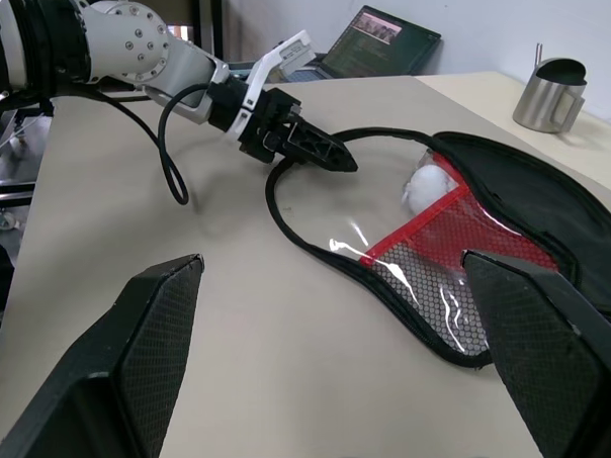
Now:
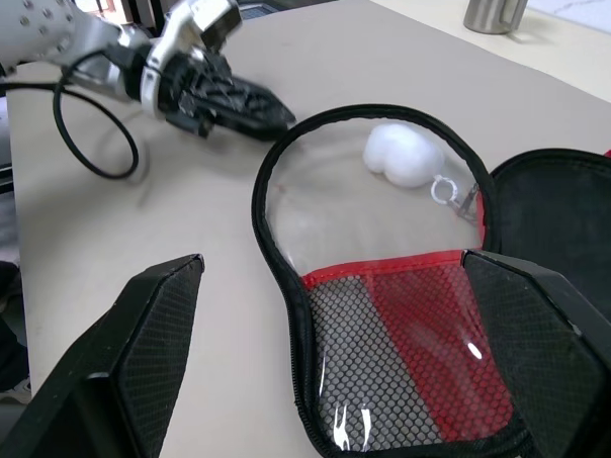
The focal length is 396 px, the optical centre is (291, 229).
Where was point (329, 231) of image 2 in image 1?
[340, 317]
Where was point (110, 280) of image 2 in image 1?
hidden
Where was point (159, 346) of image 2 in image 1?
on the gripper
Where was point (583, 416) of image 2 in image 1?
on the gripper
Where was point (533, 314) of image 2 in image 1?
on the gripper
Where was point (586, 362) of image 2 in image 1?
on the gripper
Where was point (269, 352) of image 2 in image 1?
[248, 450]
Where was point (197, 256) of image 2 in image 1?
on the gripper
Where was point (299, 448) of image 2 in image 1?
out of view
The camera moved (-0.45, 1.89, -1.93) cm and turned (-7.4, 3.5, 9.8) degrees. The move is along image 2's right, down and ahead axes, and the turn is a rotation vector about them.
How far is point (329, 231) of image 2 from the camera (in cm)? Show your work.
In image 1: (340, 317)
Lens distortion: small
Without the rotation = (340, 317) rotated by (7.4, -3.5, -9.8) degrees = (325, 257)
Parallax in y = 257 − 231 = 26 px
Pixels from centre = 257 − 229 = 28 px
Depth = (focal length × move down − pixels from centre × move ahead) / parallax = (396 × 1.89 − 28 × (-1.93)) / 26 = (748.44 − (-54.04)) / 26 = 802.48 / 26 = 30.9 cm
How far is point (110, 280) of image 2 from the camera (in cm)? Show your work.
In image 1: hidden, so can't triangulate
Depth by eye ≈ 28.1 cm
